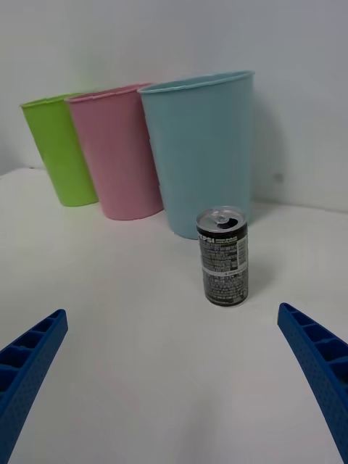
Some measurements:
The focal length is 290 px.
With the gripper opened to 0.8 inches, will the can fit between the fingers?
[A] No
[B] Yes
A
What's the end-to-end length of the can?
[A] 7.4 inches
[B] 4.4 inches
B
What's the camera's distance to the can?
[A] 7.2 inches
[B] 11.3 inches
B
